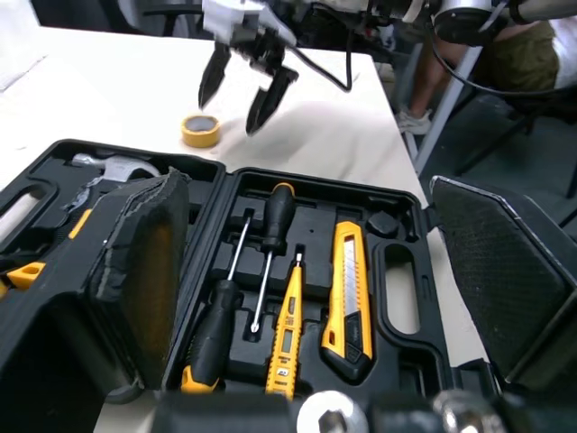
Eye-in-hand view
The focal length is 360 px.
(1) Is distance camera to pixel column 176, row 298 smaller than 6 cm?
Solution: no
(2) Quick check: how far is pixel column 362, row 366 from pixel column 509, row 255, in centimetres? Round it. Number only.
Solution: 19
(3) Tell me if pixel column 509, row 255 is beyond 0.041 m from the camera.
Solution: yes
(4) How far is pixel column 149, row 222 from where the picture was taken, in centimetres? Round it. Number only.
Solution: 7
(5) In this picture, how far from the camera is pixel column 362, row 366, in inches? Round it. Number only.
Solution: 9
